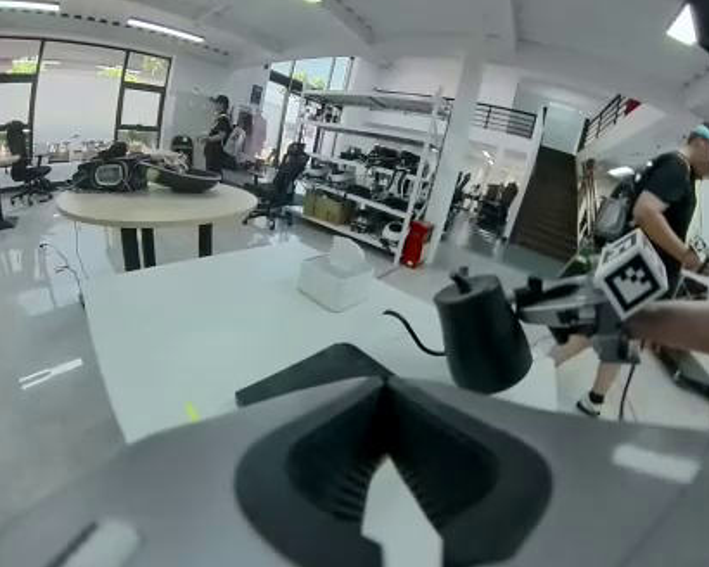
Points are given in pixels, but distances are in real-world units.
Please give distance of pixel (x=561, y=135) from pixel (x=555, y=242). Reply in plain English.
About 3.96 meters, straight-line.
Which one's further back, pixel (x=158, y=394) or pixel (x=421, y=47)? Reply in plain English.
I think pixel (x=421, y=47).
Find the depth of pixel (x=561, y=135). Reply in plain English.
It's roughly 5.42 meters from the lens.
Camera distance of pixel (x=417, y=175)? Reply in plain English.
Around 2.42 meters.
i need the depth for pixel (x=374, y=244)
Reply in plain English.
Around 3.04 meters.
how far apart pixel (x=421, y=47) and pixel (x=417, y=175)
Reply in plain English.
I get 1.88 meters.
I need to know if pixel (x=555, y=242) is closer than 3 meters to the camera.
No.
